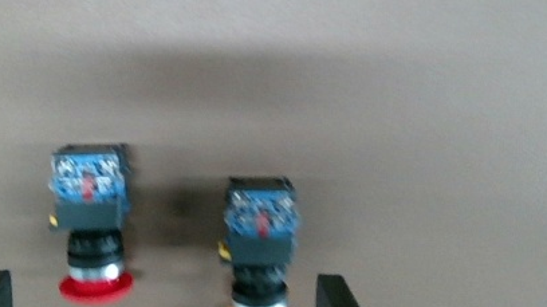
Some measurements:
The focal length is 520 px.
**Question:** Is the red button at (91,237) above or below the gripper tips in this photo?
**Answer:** above

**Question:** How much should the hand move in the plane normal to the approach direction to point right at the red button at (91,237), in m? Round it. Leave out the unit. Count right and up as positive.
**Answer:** (-0.04, -0.02)

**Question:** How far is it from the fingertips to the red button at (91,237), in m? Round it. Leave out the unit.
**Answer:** 0.11

